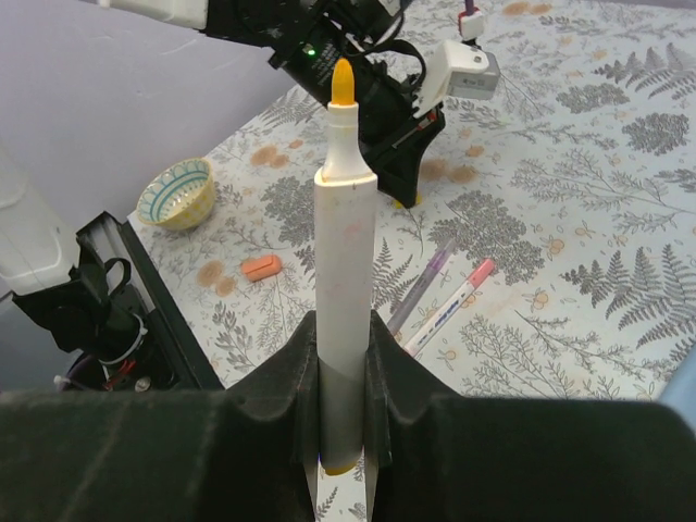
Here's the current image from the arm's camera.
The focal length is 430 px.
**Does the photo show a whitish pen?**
Yes

